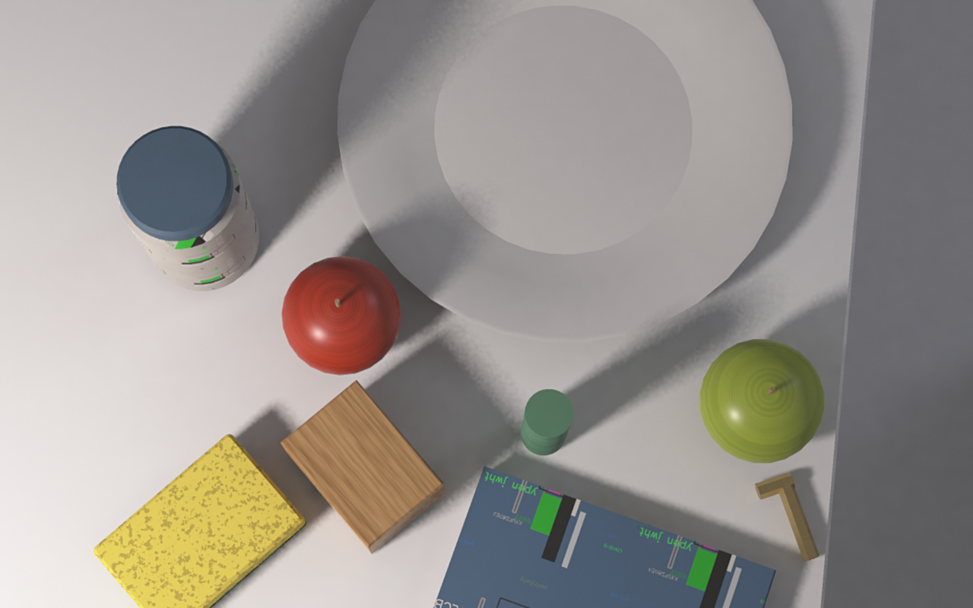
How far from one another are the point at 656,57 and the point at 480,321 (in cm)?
19.1

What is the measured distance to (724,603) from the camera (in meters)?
1.129

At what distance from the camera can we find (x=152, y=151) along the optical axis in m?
1.056

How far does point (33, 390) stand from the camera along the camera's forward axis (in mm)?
1164

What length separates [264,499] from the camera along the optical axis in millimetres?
1126

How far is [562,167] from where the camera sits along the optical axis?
1189mm

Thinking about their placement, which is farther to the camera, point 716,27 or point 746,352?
point 716,27

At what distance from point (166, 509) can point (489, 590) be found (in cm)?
18.0

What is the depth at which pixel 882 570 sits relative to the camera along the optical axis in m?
2.026

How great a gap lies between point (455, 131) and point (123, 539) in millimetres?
297

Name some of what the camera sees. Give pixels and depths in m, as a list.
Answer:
- hex key (792, 511): 1.147 m
- block (364, 467): 1.112 m

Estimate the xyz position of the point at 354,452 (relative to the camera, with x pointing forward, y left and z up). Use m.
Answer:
(1.114, 0.071, -0.080)

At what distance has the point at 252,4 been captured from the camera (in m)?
1.210

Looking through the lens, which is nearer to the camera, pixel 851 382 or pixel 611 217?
pixel 611 217

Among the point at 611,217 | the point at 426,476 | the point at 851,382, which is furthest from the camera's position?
the point at 851,382

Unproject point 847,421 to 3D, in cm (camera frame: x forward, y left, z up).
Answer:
(205.5, -35.7, -11.6)

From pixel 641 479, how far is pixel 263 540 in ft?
0.698

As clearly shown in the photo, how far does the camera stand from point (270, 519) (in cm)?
112.4
